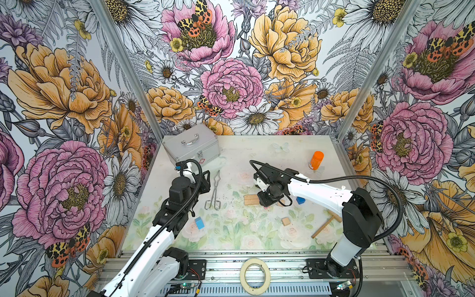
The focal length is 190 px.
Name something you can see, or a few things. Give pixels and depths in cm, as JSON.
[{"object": "thin wood stick", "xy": [321, 227], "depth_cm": 85.9}, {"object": "masking tape roll", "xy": [258, 260], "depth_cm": 74.8}, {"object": "metal tongs", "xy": [217, 203], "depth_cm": 93.2}, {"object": "aluminium frame rail", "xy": [204, 267], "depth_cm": 75.2}, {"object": "orange plastic bottle", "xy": [318, 156], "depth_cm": 101.5}]
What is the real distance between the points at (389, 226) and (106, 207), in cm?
124.8
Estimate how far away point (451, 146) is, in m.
0.616
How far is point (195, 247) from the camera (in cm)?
80.9
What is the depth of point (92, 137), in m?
0.698
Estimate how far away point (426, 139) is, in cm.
69.6
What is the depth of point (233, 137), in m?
1.235
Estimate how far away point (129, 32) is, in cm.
79.9
